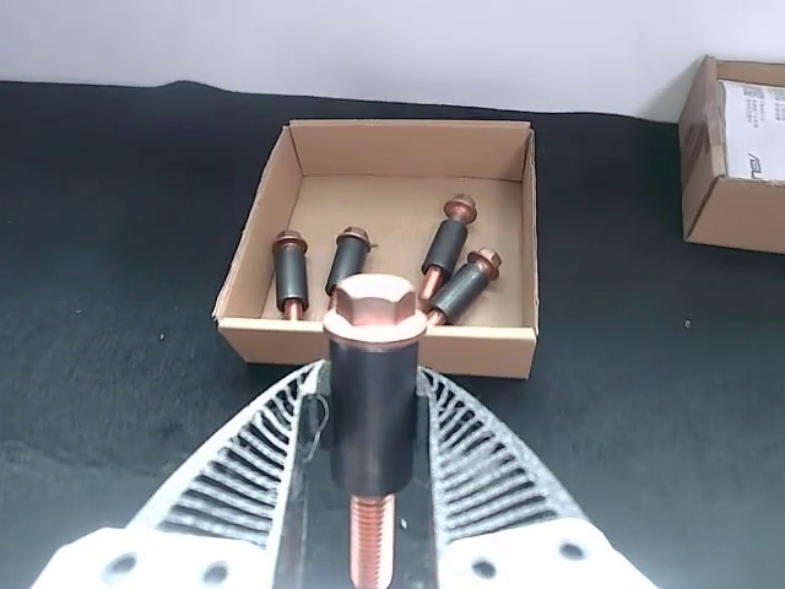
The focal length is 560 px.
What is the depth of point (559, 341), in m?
0.300
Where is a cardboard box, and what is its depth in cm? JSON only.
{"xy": [383, 177], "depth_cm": 38.5}
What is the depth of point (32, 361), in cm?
33.1
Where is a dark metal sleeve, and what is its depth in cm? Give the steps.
Location: (448, 242)
Opposite edges: (432, 243), (459, 255)
Span in the image = √((459 - 432)² + (255 - 243)²) = 30 px
Physical span ≈ 1.7 cm
Depth = focal length × physical span / span in the image = 560 × 1.7 / 30 = 31.7 cm
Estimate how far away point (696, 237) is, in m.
0.323
